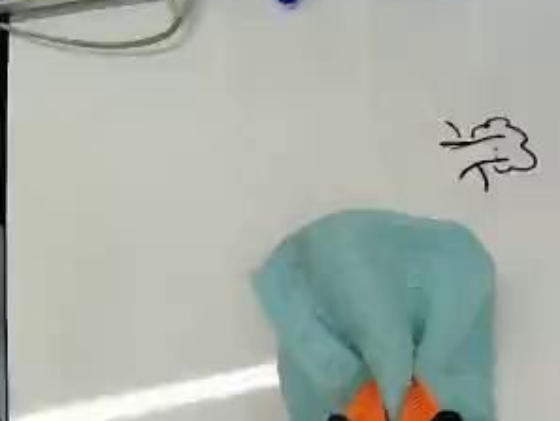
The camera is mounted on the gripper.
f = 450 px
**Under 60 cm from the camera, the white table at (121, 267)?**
Yes

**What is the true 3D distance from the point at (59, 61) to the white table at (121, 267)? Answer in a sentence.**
The Euclidean distance from the point at (59, 61) to the white table at (121, 267) measures 18.1 cm.

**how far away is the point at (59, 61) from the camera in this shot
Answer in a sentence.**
From where the picture was taken, the point at (59, 61) is about 41.5 cm away.

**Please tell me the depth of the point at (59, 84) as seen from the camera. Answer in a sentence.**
Looking through the camera, the point at (59, 84) is about 40.4 cm away.

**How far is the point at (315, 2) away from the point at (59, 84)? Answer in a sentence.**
The straight-line distance between the point at (315, 2) and the point at (59, 84) is 19.8 cm.

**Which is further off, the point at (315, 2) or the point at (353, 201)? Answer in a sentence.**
Seen from the camera, of the point at (315, 2) and the point at (353, 201) the further one is the point at (315, 2).

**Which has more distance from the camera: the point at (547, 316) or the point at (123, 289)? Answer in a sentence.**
Seen from the camera, of the point at (123, 289) and the point at (547, 316) the further one is the point at (123, 289).

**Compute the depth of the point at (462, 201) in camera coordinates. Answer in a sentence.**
The distance between the camera and the point at (462, 201) comes out to 28.6 cm.

